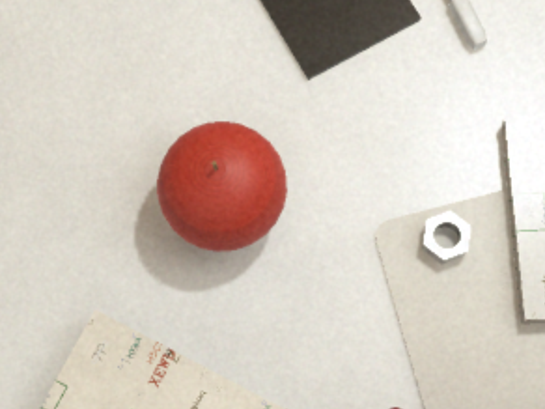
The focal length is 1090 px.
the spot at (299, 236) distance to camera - 66.7 centimeters
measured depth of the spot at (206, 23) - 70.8 centimeters
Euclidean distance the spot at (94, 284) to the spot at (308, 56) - 19.6 centimeters
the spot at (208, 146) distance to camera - 61.3 centimeters
